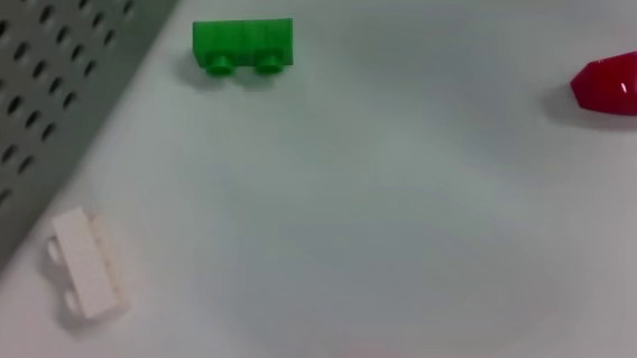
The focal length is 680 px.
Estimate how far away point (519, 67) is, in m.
0.219
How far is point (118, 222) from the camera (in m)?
0.214
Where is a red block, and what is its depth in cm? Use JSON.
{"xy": [606, 86], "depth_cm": 20.3}
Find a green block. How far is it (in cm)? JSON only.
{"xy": [227, 45], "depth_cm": 21.1}
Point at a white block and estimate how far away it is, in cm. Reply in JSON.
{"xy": [80, 236], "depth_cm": 19.9}
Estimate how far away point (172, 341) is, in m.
0.202
